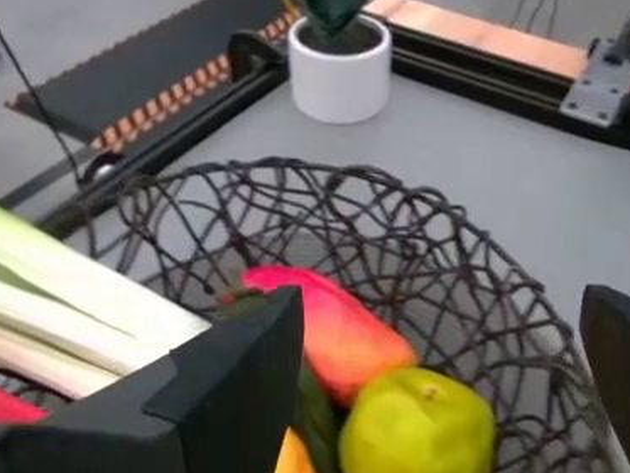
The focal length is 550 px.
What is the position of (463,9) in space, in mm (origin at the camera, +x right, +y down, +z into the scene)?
(746, -1144, 2642)

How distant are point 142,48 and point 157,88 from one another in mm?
337

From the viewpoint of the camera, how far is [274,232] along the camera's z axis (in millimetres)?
370

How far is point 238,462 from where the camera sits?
0.08 m

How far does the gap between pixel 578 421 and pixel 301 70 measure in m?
0.40

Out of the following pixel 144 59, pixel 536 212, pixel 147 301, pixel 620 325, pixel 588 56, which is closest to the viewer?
pixel 620 325

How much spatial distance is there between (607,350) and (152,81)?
7.679 feet

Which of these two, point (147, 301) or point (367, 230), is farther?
point (367, 230)

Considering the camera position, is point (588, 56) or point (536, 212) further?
point (588, 56)

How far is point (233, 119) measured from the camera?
0.56 m

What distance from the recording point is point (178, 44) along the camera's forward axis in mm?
2438

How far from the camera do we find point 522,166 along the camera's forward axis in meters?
0.49

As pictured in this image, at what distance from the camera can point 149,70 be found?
2.30 m

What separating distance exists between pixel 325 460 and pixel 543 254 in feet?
0.81

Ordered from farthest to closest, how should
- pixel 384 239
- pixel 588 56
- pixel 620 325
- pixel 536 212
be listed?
pixel 588 56 > pixel 536 212 > pixel 384 239 > pixel 620 325

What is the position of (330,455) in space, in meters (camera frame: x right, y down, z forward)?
(0.008, 0.110, 0.280)

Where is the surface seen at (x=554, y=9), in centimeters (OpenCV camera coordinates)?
(121.8, -115.9, 261.1)

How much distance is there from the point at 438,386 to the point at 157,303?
15.0 cm

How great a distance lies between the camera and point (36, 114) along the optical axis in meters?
2.13

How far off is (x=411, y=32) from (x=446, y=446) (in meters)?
0.52

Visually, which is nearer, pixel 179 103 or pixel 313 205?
pixel 313 205

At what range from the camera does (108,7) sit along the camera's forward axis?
8.930 ft

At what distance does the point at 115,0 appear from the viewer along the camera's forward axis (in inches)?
108.85
